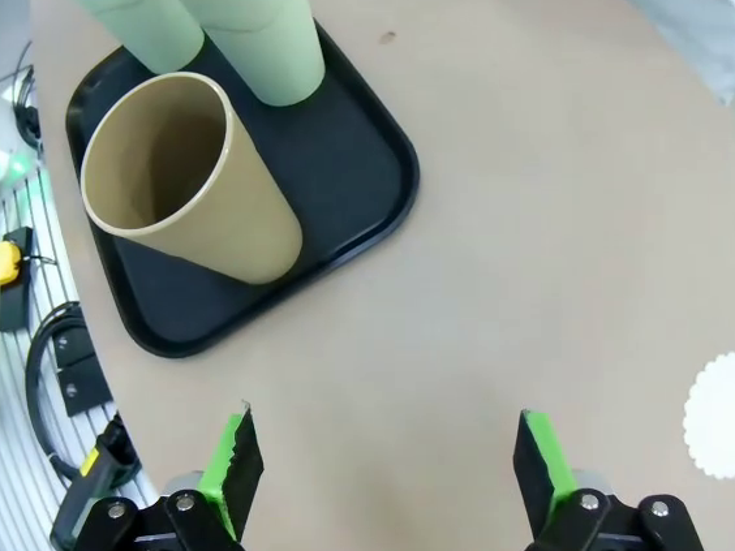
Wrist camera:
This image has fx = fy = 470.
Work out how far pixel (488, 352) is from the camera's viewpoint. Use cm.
31.5 centimeters

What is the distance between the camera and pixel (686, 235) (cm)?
31.0 centimeters

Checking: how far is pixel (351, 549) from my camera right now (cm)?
29.6 centimeters

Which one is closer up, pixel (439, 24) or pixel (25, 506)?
pixel (439, 24)

